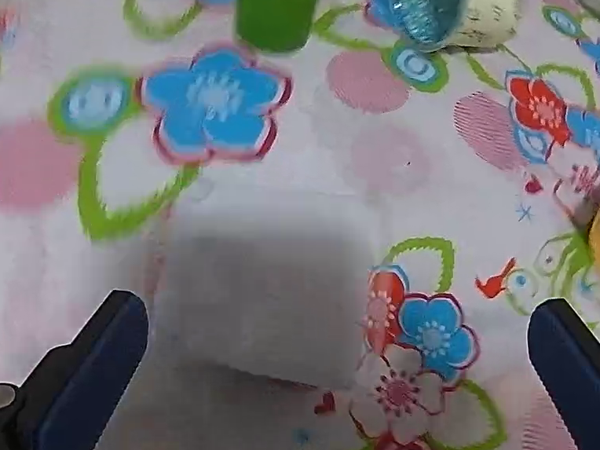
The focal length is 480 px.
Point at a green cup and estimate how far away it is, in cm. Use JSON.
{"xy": [279, 7], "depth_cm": 27.0}
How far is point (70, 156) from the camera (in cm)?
21.6
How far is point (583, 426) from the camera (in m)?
0.075
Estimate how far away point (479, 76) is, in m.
0.332
